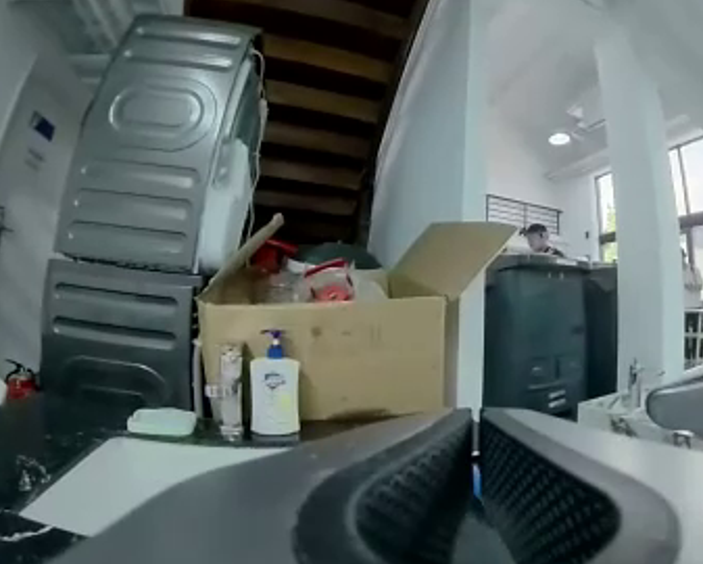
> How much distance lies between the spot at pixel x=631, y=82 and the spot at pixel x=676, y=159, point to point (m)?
roughly 5.67 m
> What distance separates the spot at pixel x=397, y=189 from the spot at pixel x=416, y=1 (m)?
roughly 1.09 m
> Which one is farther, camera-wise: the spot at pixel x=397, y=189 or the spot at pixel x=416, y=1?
the spot at pixel x=397, y=189
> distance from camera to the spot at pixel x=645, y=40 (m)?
roughly 0.93 m
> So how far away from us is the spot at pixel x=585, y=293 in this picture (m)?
roughly 1.19 m
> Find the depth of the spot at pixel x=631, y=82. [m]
roughly 0.92 m
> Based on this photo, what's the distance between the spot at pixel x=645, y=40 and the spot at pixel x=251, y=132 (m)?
roughly 2.15 m
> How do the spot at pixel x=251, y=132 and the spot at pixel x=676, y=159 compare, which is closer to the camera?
the spot at pixel x=251, y=132
